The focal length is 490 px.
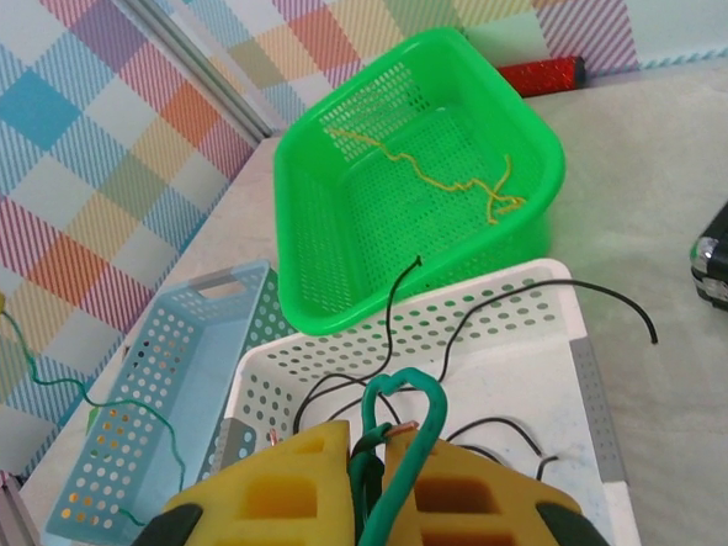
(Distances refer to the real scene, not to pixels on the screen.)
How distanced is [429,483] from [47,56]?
35.12 inches

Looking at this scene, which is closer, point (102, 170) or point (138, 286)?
point (102, 170)

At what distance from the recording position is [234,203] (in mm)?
849

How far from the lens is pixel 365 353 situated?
16.88 inches

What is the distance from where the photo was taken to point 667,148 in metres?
0.419

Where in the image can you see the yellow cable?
(448, 189)

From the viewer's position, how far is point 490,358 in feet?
1.304

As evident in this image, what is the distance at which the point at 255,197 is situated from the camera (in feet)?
2.670

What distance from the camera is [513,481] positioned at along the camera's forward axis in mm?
69

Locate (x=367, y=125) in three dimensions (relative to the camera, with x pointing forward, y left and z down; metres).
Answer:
(0.651, -0.005, -0.199)

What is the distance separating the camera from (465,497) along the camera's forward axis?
0.072m

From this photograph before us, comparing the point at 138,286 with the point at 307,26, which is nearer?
the point at 307,26

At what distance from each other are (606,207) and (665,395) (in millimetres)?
173

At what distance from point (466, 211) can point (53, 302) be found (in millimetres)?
664

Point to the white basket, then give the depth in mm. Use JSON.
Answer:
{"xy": [490, 311], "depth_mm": 367}

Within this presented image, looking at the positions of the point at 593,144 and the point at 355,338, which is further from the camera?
the point at 593,144

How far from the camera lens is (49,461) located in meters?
0.702

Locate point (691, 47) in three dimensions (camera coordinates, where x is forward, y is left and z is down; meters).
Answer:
(0.473, -0.322, -0.222)

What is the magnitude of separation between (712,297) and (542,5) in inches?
14.23
